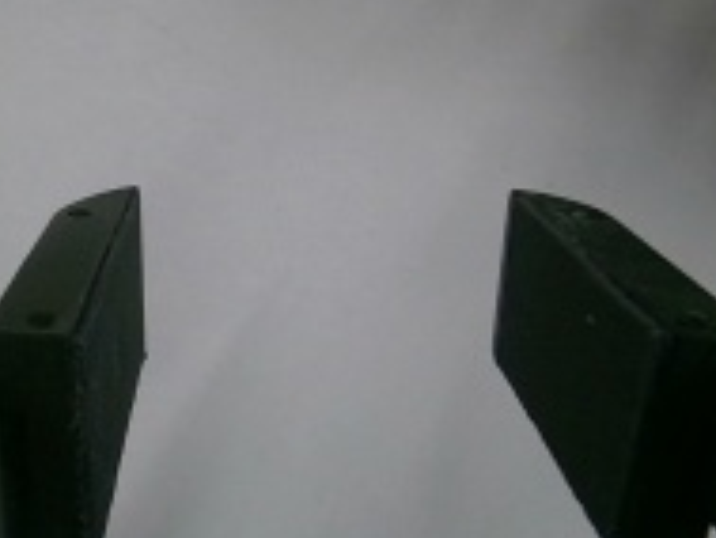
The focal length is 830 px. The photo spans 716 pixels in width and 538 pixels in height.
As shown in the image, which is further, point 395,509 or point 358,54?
point 358,54

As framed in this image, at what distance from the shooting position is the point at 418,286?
199 mm

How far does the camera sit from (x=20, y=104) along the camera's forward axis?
0.182m

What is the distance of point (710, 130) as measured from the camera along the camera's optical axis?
26.5 centimetres

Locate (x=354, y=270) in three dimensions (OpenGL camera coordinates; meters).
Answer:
(-0.002, 0.000, -0.194)

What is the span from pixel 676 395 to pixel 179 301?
0.115 meters

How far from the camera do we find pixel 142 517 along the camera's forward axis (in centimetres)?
15.1

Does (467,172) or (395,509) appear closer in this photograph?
(395,509)

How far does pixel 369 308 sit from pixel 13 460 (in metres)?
0.124

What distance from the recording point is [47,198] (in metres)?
0.173

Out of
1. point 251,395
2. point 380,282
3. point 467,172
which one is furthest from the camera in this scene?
point 467,172

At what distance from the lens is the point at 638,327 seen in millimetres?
82

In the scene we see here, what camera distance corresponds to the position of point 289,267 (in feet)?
0.618

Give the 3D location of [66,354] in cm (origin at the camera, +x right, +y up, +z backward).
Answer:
(-2.6, -0.8, -7.1)

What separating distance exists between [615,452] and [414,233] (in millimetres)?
124

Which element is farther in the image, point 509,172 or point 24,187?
point 509,172

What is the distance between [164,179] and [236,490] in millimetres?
72

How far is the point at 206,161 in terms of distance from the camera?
0.194 metres

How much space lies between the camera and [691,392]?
0.081 metres

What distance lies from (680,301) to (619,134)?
0.176 meters

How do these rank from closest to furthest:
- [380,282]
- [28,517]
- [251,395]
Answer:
[28,517] → [251,395] → [380,282]

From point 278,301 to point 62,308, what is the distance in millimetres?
109

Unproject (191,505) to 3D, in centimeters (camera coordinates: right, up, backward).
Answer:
(-3.2, -4.5, -15.5)
